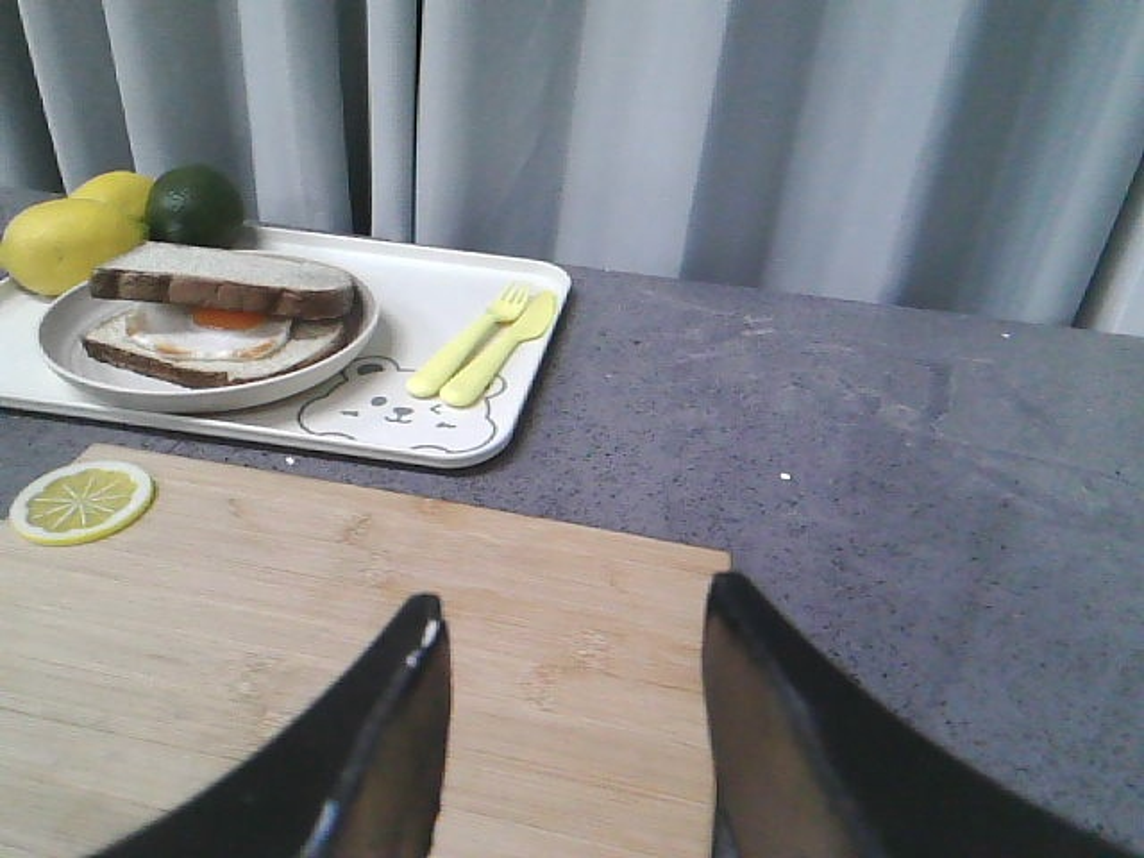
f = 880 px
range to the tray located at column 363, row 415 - 51 cm
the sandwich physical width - 14 cm
